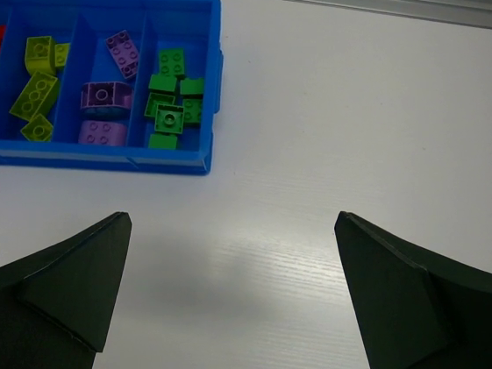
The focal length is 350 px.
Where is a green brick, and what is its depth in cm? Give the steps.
Pixel: (38, 95)
Opposite edges: (24, 119), (51, 76)
Size in the image = √((51 - 24)² + (119 - 76)²) = 51 px
Real size ≈ 6.3 cm
Depth = focal length × real size / size in the image = 350 × 6.3 / 51 = 43.2 cm
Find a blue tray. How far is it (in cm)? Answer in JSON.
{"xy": [160, 20], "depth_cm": 42.4}
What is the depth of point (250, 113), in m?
0.44
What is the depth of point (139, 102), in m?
0.40
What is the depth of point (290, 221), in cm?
40.7
